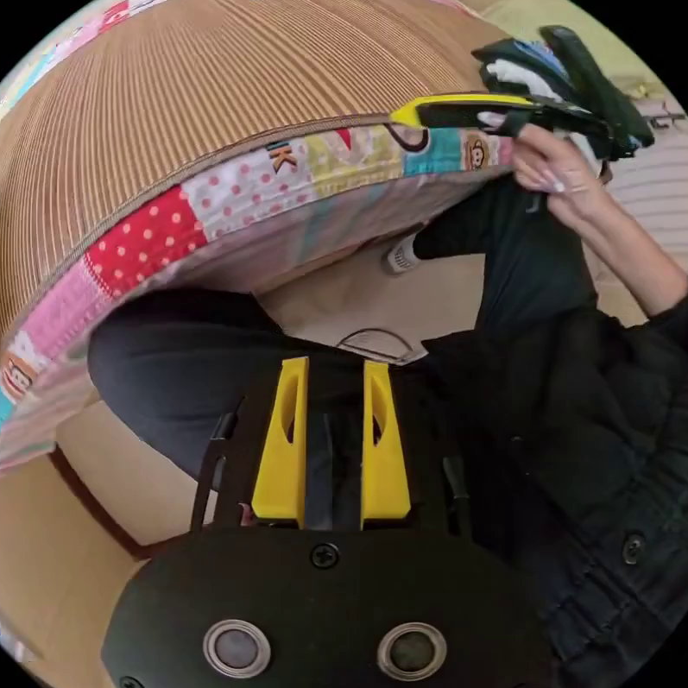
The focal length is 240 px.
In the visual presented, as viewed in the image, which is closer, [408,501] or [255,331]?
[408,501]

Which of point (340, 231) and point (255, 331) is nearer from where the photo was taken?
point (255, 331)

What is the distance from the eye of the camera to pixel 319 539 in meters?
0.045

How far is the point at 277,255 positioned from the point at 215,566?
32.1cm

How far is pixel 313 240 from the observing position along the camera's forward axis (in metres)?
0.318

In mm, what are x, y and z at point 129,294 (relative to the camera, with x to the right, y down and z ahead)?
(-208, -53, 180)

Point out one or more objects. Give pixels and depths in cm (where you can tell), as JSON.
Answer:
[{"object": "bed", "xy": [178, 228], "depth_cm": 17.3}, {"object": "ribbed woven mat", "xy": [202, 91]}]

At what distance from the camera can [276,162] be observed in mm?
185

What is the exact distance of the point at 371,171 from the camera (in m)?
0.234

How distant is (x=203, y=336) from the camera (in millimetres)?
208

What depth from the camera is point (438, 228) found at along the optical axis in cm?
53.2

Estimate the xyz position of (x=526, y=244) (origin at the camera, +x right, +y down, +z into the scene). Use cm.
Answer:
(31.5, -17.9, 34.0)

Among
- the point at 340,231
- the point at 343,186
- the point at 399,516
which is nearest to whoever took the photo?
the point at 399,516

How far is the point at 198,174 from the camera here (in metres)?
0.160

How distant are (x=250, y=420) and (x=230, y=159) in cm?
21.8

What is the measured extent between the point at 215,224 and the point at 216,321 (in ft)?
0.339

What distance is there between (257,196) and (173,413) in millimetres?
210

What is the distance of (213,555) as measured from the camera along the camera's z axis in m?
0.038
